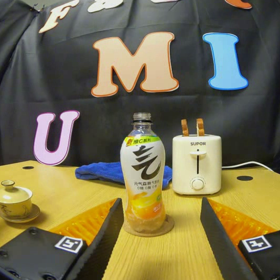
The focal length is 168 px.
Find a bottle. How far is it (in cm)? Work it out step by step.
Position in the image: (143, 172)
Endpoints: (123, 173), (163, 172)
Size in the image = √((163 − 123)² + (173 − 172)²) = 40 px
Physical size ≈ 5.7 cm
Depth = focal length × physical size ÷ size in the image = 168 × 5.7 ÷ 40 = 23.9 cm
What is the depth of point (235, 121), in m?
0.63
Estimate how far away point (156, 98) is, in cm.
67.9
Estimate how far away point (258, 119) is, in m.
0.62
